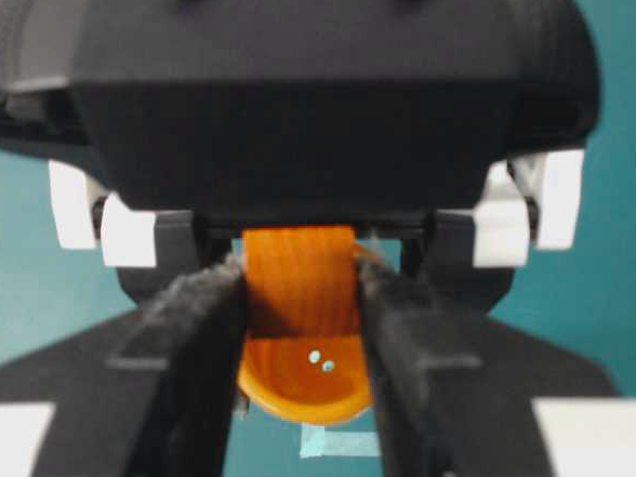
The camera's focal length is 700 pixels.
Pixel <403, 122> vs pixel <606, 173>: is the first one farther from the camera? Answer: No.
Tell me the distance between the camera and pixel <242, 315>. Answer: About 0.147 meters.
Depth estimate for pixel <157, 423>, please. Answer: About 0.090 meters.
Tell me the distance between the camera and pixel <199, 47>. Answer: About 0.083 meters.
What distance is there between pixel <403, 122> and pixel <199, 47>? Answer: About 0.026 meters.
